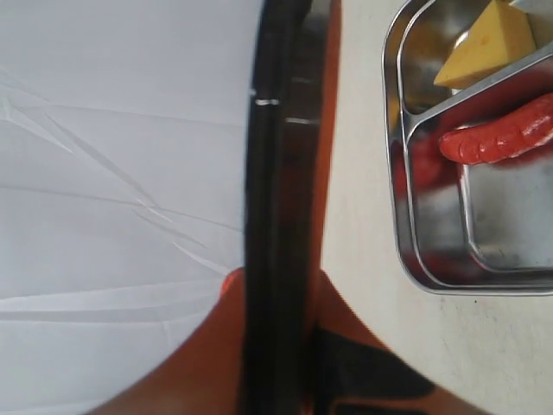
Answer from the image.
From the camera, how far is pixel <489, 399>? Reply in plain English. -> The distance between the lens and pixel <489, 399> is 0.311 meters.
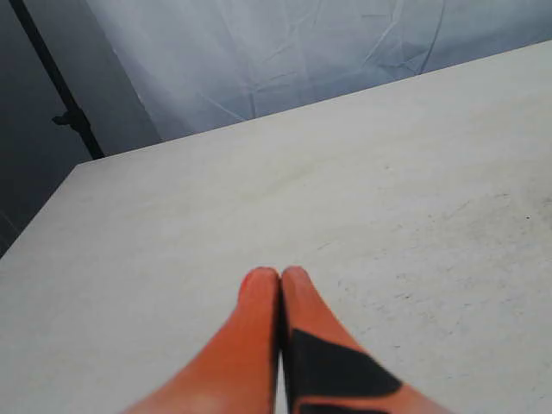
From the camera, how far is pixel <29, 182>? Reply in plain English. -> The distance between the lens and pixel <29, 182> is 0.913 meters.
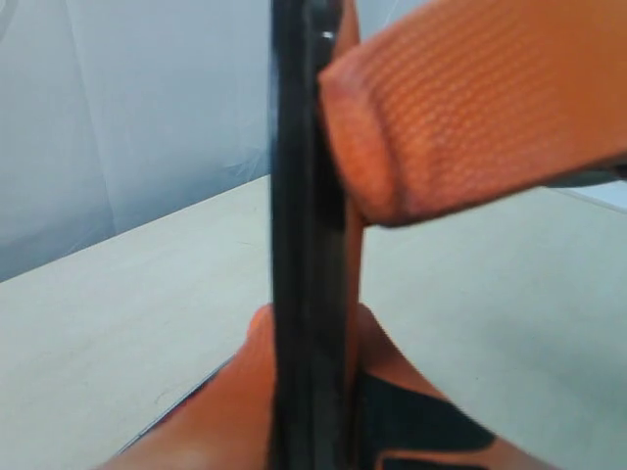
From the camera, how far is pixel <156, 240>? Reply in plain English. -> The distance between the lens and pixel <156, 240> is 0.689 meters.
